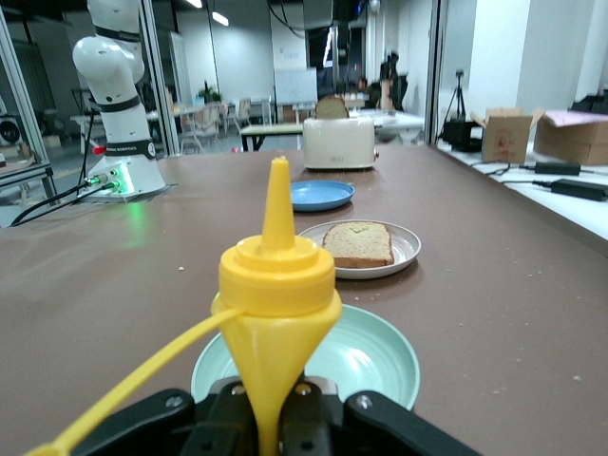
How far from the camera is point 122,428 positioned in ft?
0.323

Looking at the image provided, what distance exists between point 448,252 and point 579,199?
0.471 m

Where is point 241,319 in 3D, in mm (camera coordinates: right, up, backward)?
(-18, -26, -105)

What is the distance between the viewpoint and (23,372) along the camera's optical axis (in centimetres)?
36.9

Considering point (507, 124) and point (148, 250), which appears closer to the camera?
point (148, 250)

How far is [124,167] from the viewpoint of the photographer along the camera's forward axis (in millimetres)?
970

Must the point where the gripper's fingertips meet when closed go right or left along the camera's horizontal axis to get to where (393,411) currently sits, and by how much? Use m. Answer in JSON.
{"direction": "right", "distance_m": 0.036}

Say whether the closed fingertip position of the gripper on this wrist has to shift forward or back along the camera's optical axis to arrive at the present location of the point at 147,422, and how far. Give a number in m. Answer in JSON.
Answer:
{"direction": "back", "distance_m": 0.063}

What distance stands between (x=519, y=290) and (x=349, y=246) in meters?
0.238

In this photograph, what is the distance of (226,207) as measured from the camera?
0.882 meters

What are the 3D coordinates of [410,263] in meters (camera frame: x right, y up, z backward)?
(0.159, -0.052, -0.558)

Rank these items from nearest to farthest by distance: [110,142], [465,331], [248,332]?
[248,332]
[465,331]
[110,142]

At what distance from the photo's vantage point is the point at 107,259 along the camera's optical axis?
0.625 meters

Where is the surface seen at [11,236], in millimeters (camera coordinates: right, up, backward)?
(-621, -13, -768)

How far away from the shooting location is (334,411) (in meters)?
0.113

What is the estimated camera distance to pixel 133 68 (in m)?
0.918

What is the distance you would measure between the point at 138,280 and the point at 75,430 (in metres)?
0.508

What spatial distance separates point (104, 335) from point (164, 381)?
12.4 cm

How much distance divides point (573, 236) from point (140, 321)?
69.3cm

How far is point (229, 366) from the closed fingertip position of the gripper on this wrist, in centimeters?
20.9

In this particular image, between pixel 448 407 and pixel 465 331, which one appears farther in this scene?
pixel 465 331

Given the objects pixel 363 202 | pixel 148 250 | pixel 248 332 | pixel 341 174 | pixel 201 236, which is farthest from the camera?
pixel 341 174

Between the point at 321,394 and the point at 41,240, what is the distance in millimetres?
812

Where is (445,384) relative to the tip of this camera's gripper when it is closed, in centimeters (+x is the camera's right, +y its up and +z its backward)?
(13.6, -8.0, -16.5)

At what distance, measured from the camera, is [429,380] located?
33.5cm

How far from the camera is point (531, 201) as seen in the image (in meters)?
0.810

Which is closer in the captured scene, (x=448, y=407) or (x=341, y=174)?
(x=448, y=407)
